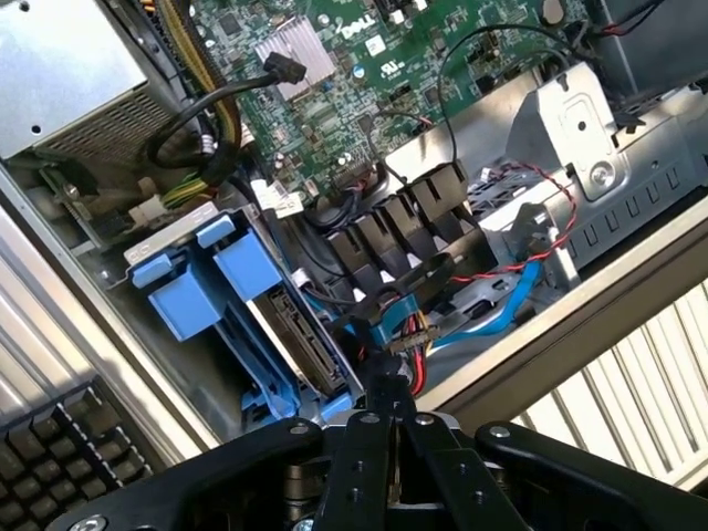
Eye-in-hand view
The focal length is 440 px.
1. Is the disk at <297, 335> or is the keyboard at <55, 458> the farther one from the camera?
the keyboard
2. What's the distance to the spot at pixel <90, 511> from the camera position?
approximately 0.074 m
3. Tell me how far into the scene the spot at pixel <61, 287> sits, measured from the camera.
approximately 0.328 m
